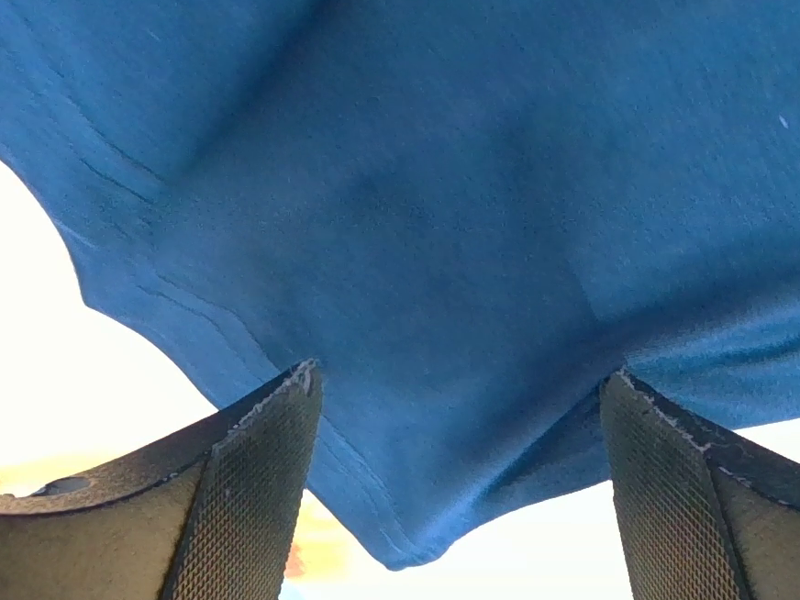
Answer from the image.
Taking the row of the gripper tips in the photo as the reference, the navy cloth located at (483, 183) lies above it.
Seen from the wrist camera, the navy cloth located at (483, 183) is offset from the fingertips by 0.5 centimeters to the right.
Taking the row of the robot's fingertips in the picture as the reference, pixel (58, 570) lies below it.
